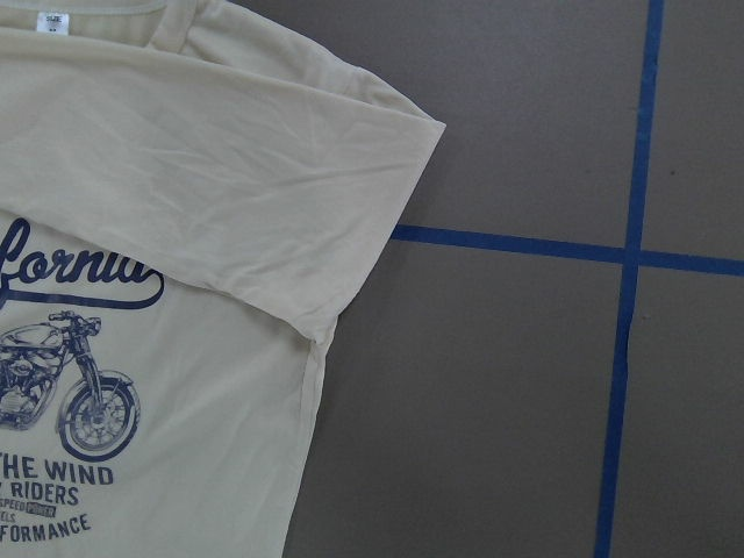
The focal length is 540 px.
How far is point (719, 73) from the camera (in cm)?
35.0
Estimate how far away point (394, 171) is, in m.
0.339
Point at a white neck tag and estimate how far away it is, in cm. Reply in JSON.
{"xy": [50, 22], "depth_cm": 34.8}
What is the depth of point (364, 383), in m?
0.343
